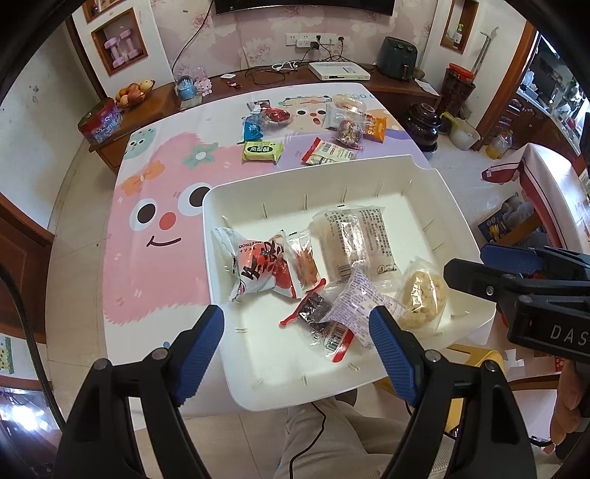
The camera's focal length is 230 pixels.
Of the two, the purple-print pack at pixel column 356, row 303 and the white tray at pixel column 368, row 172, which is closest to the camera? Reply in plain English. Between the purple-print pack at pixel column 356, row 303 and the white tray at pixel column 368, row 172, the lens is nearest to the purple-print pack.
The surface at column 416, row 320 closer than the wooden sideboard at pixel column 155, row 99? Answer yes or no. yes
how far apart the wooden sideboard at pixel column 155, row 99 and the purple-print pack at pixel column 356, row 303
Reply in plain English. The wooden sideboard at pixel column 155, row 99 and the purple-print pack at pixel column 356, row 303 are 1.342 m apart.
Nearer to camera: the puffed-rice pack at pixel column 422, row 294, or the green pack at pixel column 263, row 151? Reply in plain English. Measured from the camera, the closer of the puffed-rice pack at pixel column 422, row 294 and the green pack at pixel column 263, row 151 is the puffed-rice pack.
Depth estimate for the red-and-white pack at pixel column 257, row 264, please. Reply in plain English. The scene depth at the red-and-white pack at pixel column 257, row 264 is 0.233 m.
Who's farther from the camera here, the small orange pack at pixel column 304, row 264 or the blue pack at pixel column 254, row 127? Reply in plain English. Given the small orange pack at pixel column 304, row 264 and the blue pack at pixel column 254, row 127, the farther one from the lens is the blue pack.
